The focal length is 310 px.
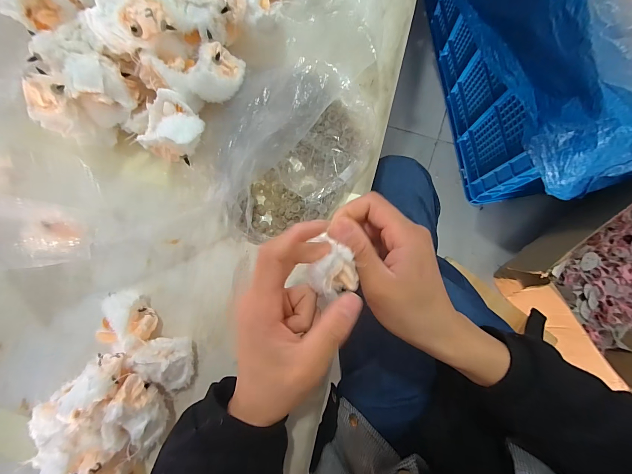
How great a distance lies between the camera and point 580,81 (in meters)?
0.511

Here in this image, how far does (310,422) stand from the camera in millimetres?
289

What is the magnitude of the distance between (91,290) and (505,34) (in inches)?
34.50

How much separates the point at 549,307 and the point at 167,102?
2.786 ft

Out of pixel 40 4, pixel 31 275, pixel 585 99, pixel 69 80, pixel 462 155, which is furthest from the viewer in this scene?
pixel 462 155

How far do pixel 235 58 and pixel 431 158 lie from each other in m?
0.867

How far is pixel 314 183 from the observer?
306 mm

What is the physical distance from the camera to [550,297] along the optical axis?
704 millimetres

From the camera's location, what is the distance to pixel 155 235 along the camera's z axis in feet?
1.065

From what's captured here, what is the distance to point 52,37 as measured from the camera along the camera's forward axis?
285 mm

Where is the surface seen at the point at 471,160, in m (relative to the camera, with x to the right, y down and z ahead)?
(0.472, -0.234, 0.933)

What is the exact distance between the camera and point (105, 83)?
27.9cm

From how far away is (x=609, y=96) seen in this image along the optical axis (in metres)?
0.478

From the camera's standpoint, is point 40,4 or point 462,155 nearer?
point 40,4

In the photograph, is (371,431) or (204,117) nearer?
(204,117)

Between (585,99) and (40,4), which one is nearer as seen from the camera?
(40,4)

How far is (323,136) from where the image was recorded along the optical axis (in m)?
0.312

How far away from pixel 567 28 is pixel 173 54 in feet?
2.056

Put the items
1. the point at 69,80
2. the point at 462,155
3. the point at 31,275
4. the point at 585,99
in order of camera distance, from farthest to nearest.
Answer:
the point at 462,155, the point at 585,99, the point at 31,275, the point at 69,80

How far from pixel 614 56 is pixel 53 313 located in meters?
0.821

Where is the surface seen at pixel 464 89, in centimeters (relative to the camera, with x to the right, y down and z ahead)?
(43.9, -43.6, 90.4)

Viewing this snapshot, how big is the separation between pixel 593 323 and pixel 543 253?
199 millimetres

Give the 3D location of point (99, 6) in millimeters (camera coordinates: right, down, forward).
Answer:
(-178, -191, 253)
